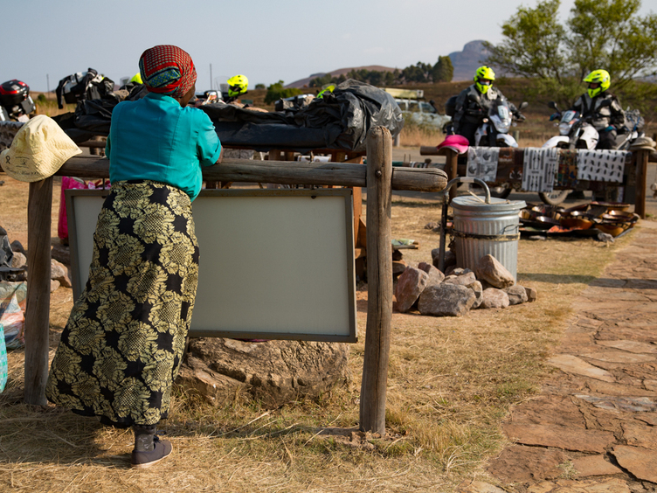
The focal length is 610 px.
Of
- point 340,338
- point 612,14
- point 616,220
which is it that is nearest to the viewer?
point 340,338

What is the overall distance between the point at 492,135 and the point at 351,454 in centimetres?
982

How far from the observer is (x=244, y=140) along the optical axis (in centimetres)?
512

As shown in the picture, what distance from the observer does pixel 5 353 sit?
3.61 metres

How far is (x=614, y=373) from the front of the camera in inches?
155

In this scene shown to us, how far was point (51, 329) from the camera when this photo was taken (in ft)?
15.8

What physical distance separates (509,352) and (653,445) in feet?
4.70

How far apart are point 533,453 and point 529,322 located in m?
2.28

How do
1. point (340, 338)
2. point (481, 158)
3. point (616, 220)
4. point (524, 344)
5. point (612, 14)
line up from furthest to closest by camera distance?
point (612, 14), point (481, 158), point (616, 220), point (524, 344), point (340, 338)

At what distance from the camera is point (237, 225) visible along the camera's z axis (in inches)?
126

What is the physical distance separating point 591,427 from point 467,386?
0.78 m

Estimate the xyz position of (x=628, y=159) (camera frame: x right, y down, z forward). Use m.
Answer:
(4.86, -1.41, 9.87)

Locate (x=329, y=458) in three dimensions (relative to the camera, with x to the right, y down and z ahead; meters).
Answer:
(0.01, 1.01, 2.89)

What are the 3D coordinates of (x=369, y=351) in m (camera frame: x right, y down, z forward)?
(0.20, 0.52, 3.00)

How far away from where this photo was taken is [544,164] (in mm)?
10312

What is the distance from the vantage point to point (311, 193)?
305 centimetres

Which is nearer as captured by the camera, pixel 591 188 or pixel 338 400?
pixel 338 400

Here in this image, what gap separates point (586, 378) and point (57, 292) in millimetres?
4731

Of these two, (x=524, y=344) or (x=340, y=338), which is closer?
(x=340, y=338)

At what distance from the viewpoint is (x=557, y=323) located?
5027mm

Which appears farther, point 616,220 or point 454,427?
point 616,220

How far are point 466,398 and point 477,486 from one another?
38.1 inches

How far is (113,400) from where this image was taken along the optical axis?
2723 mm
